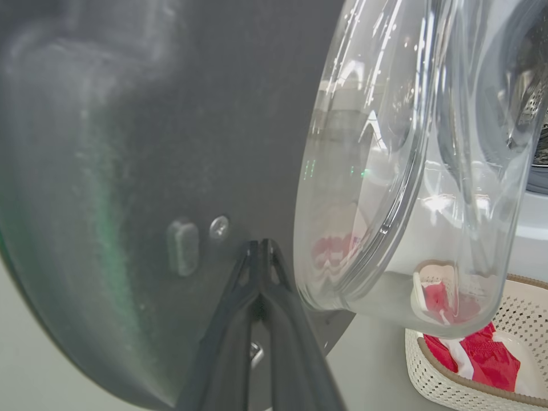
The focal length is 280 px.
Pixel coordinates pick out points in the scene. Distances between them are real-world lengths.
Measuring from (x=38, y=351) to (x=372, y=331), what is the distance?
695 mm

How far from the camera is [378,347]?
568 millimetres

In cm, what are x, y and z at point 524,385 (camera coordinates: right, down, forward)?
(43.0, 31.0, 48.6)

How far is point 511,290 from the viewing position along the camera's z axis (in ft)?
1.723

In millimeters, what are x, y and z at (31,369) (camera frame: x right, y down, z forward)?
(-491, 332, 552)

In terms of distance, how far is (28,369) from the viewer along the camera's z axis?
552 millimetres

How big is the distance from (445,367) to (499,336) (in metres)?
0.250

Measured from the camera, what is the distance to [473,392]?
382 mm

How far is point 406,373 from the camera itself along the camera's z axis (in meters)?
0.526

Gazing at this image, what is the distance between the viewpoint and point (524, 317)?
20.84 inches

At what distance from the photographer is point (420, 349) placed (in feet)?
1.394

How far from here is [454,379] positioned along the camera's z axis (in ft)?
1.272

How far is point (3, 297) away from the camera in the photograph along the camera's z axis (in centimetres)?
68.5

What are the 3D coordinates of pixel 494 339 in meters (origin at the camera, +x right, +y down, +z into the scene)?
(0.417, 0.255, 0.545)

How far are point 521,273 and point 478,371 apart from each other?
21.4cm

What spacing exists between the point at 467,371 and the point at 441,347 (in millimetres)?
45
